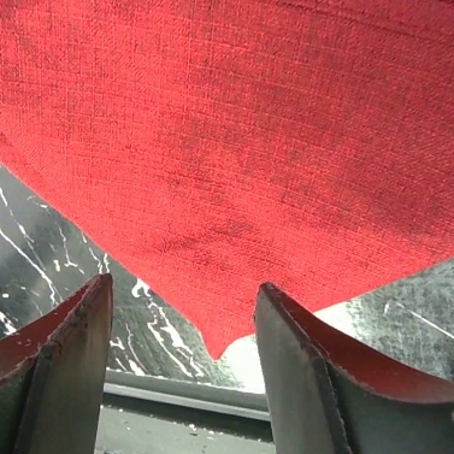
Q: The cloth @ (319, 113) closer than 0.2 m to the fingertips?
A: yes
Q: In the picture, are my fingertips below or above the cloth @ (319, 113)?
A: below
